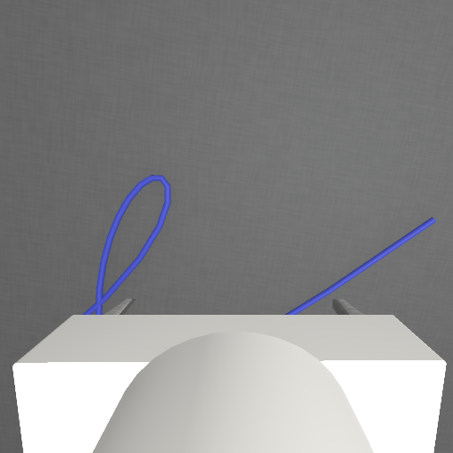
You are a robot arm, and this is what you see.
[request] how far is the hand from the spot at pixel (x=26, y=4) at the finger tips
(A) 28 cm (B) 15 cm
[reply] (A)
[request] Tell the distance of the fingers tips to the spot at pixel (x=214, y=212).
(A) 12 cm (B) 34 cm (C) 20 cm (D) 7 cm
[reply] (A)
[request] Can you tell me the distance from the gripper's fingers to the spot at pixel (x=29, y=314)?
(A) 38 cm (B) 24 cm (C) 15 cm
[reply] (B)
